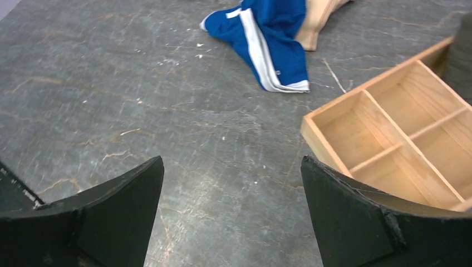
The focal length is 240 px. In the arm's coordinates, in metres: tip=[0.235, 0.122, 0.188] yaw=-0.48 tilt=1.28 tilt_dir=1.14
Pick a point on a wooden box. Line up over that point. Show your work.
Wooden box: at (389, 133)
Where the gripper would land: (257, 198)
Gap right in the image ≈ 0.160 m
Gap up in the image ≈ 0.065 m
Image right, in the arm's axes = (cos(yaw), sin(yaw)) = (cos(-0.48), sin(-0.48)) = (0.887, -0.462)
Image up, in the arm's axes = (-sin(yaw), cos(yaw)) = (0.462, 0.887)
Move = gap right × image right + gap up × image up = 0.160 × (0.887, -0.462) + 0.065 × (0.462, 0.887) = (0.172, -0.016) m
Target = tip + move = (0.235, 0.122) + (0.172, -0.016) = (0.407, 0.106) m
Distance to move = √(0.172² + (-0.016)²) = 0.173 m
Already lined up (within 0.02 m)? 0.173 ≥ 0.02, so no
